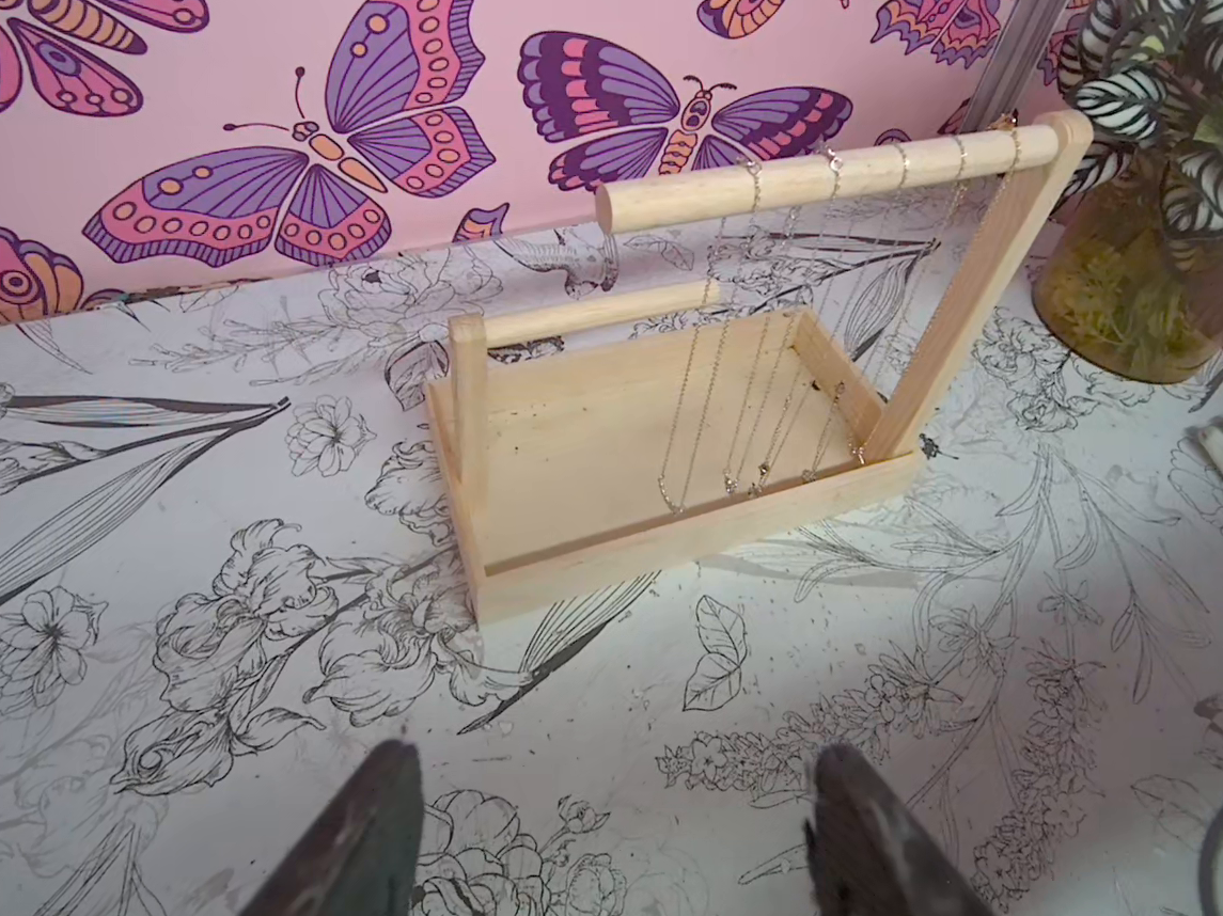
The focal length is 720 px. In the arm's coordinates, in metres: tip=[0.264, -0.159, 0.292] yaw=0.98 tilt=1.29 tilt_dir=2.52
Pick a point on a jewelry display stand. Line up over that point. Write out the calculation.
Jewelry display stand: at (593, 472)
Where the gripper would land: below the picture
Error right in the picture ≈ 0.009 m
Error up in the picture ≈ 0.270 m
Picture right, in the arm's axes = (cos(yaw), sin(yaw)) = (cos(0.98), sin(0.98)) = (0.557, 0.830)
Picture up, in the arm's axes = (-sin(yaw), cos(yaw)) = (-0.830, 0.557)
Move = error right × picture right + error up × picture up = 0.009 × (0.557, 0.830) + 0.270 × (-0.830, 0.557) = (-0.219, 0.158) m
New position = tip + move = (0.264, -0.159) + (-0.219, 0.158) = (0.045, -0.001) m
Length of the move = √((-0.219)² + 0.158²) = 0.270 m
Lined up before the move (within 0.02 m)? 0.270 ≥ 0.02, so no
